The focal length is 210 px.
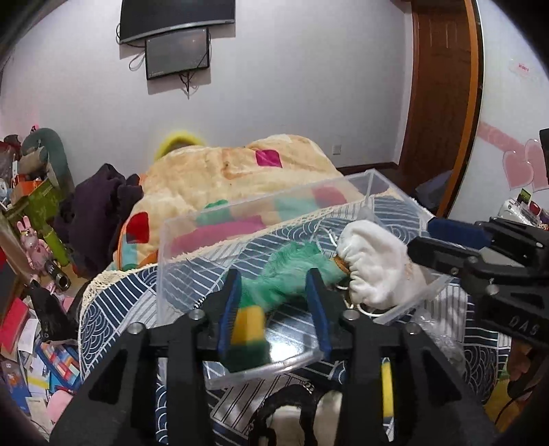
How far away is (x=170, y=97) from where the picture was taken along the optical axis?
3.450ft

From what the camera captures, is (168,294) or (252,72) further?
(252,72)

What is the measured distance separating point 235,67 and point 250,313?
57.15 inches

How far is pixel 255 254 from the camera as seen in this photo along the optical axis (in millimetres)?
251

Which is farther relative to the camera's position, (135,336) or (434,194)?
(434,194)

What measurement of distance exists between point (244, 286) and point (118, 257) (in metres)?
0.447

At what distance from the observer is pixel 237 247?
10.22 inches

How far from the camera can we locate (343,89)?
4.655ft

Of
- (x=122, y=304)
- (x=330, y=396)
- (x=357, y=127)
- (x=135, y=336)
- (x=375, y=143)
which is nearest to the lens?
(x=135, y=336)

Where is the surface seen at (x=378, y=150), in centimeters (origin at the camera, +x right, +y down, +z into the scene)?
(110.1, -75.5, 195.2)

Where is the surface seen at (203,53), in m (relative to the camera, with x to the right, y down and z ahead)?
(-0.427, -1.005, 0.902)

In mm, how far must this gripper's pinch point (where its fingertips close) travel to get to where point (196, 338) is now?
70

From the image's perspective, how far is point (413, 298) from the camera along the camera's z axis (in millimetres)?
119

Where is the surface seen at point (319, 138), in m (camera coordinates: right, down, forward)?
(0.372, -0.701, 1.637)

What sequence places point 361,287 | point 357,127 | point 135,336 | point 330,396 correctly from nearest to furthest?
point 135,336 < point 330,396 < point 361,287 < point 357,127

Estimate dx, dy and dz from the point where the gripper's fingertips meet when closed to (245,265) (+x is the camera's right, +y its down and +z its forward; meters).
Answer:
(-0.034, 0.016, 0.108)

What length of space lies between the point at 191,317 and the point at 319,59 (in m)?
1.733

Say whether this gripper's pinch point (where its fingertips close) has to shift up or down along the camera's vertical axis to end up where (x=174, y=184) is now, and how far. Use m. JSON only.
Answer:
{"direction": "up", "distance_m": 0.151}

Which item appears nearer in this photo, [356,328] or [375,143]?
[356,328]

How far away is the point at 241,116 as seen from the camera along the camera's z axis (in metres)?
1.318

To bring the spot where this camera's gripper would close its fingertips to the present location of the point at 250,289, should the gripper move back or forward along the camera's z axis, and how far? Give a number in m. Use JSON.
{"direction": "forward", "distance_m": 0.032}

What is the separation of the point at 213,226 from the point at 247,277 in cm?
6.7

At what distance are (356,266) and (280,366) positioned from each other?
109 millimetres

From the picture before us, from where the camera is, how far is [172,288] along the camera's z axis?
15.8cm

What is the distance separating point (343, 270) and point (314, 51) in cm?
164.3

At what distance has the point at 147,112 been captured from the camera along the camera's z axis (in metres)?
1.043

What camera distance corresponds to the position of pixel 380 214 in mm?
274
